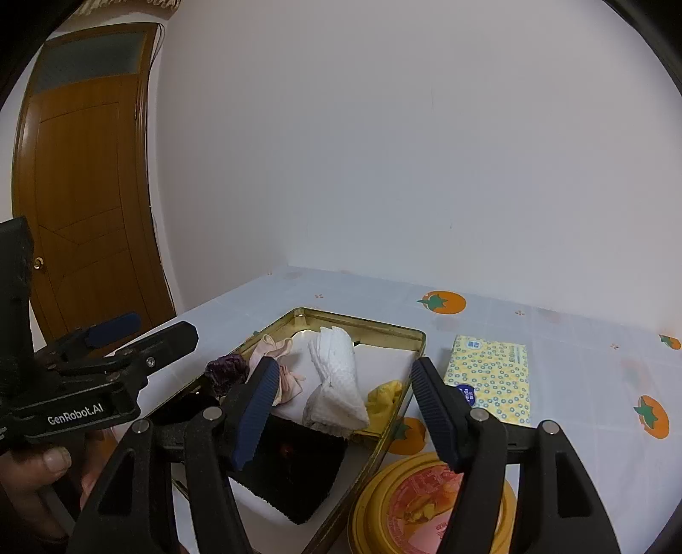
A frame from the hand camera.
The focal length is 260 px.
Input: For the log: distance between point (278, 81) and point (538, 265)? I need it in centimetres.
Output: Measured point to point, point (278, 81) and point (538, 265) are 64.8 cm apart.
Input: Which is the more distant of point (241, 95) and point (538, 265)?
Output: From the camera's viewpoint, the farther of point (241, 95) and point (538, 265) is point (241, 95).
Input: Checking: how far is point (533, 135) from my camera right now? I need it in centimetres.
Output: Relative to the camera, point (533, 135) sits at a depth of 25.7 cm.
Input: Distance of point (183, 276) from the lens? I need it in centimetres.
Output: The camera is separated from point (183, 276) by 114.6 cm.
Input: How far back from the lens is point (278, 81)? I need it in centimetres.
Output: In this image, the depth of point (278, 81) is roughly 44.8 cm.
